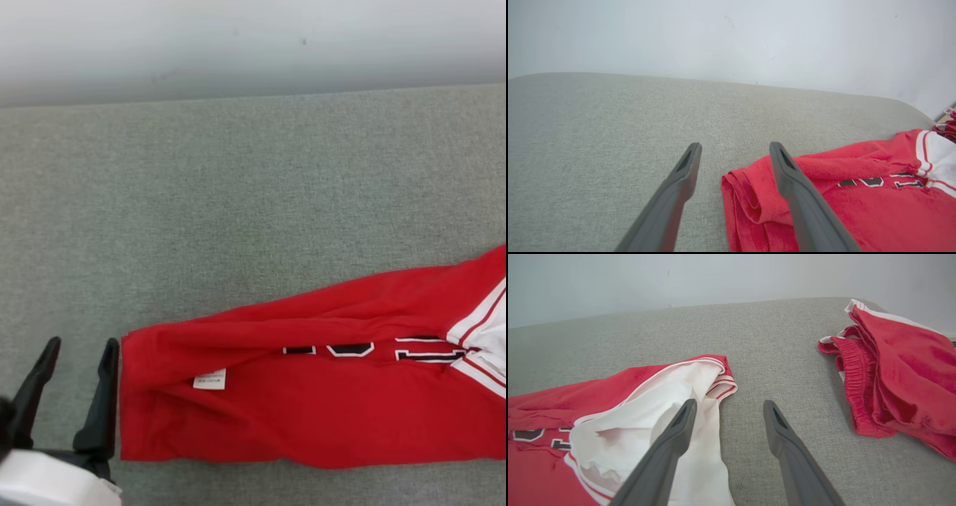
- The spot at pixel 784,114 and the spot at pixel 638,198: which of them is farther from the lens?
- The spot at pixel 784,114
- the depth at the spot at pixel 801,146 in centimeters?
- About 24.5 cm
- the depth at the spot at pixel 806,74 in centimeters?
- About 62.3 cm
